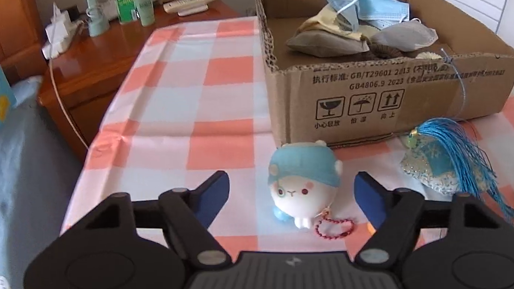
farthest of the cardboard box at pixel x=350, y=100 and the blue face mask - The blue face mask
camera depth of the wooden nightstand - 16.3 in
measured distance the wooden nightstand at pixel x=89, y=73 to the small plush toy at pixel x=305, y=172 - 18.9 in
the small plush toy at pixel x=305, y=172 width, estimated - 1.7 in
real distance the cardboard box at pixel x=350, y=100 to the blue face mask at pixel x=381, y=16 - 9.1 in
